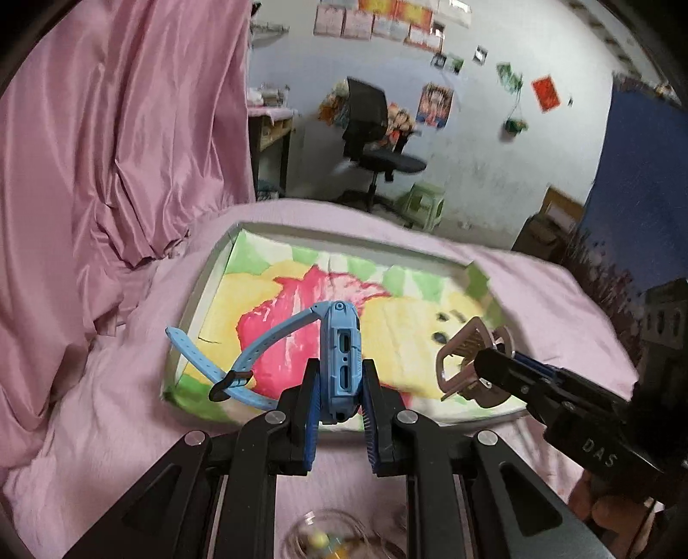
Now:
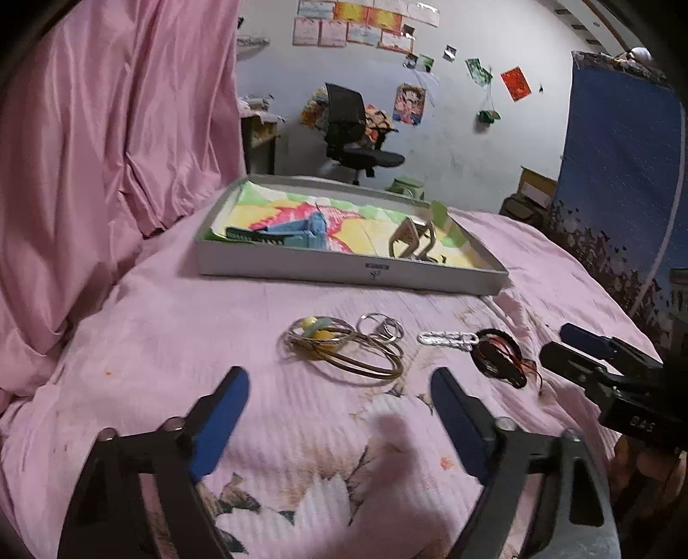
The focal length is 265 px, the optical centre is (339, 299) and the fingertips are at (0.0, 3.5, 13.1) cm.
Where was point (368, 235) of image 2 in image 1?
[393, 336]
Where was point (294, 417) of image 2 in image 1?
out of view
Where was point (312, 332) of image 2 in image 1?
[321, 554]
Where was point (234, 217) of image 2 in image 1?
[221, 301]
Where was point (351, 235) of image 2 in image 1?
[372, 337]
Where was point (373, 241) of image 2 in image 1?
[399, 348]
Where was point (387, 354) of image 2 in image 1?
out of view
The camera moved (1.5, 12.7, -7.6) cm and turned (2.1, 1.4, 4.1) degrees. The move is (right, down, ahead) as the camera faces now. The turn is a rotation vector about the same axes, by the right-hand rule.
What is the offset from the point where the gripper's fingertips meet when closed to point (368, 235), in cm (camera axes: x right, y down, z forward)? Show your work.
Match in image 1: (393, 336)
Lens distortion: small
Corrected for the turn = (393, 336) rotated by (-2.1, -1.4, -4.1) degrees = (389, 342)
Parallax in y = 342 - 235 = 107 px
Pixels from centre = 342 - 299 = 43 px
Depth = (focal length * move down - pixels from centre * move ahead) / parallax = (265 * 12.7 - 43 * (-7.6)) / 107 = (3365.5 - (-326.8)) / 107 = 3692.3 / 107 = 34.5 cm
Right of the camera ~ 3.9 cm
Down from the camera ~ -8.5 cm
From the fingertips = (right, down, depth) - fingertips = (3.9, -8.5, 34.5) - (0.0, 3.5, 13.1) = (3.9, -12.0, 21.4) cm
Between the fingers? no
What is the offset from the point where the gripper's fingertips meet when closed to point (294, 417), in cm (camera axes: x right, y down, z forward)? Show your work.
Match in image 1: out of view, so can't triangulate
Depth by eye ~ 11.5 cm
Right of the camera ~ -2.1 cm
Down from the camera ~ 5.6 cm
From the fingertips = (right, down, depth) - fingertips = (-2.1, 5.6, 11.5) - (0.0, 3.5, 13.1) = (-2.1, 2.1, -1.6) cm
Between the fingers? maybe
